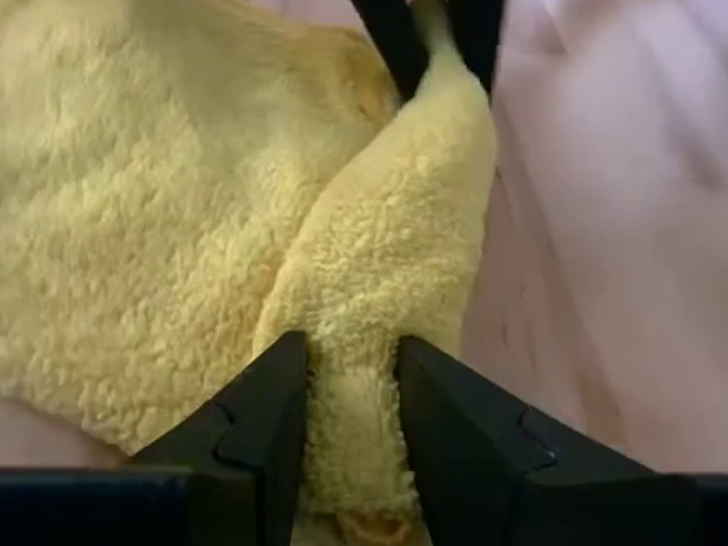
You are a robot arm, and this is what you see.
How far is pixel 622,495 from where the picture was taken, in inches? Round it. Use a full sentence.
From the viewpoint of this photo, pixel 622,495 is 2 inches away.

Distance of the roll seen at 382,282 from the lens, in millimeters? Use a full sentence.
In this image, the depth of the roll seen at 382,282 is roughly 111 millimeters.

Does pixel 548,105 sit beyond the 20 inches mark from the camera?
No

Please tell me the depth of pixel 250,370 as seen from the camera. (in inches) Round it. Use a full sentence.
Relative to the camera, pixel 250,370 sits at a depth of 3 inches.

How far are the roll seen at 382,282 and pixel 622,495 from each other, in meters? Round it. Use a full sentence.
The direct distance between the roll seen at 382,282 and pixel 622,495 works out to 0.07 meters.

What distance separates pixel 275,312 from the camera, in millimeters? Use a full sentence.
The estimated depth of pixel 275,312 from the camera is 111 millimeters.

